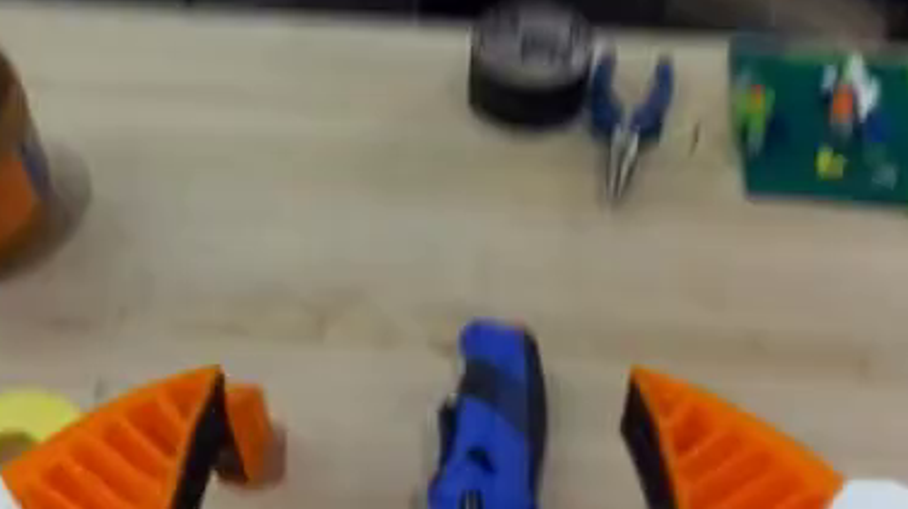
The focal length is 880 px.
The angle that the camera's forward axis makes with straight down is 40 deg.
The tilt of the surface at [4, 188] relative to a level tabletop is 82 deg.
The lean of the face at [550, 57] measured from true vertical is 85 deg.
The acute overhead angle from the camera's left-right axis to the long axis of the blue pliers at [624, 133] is 83 deg.
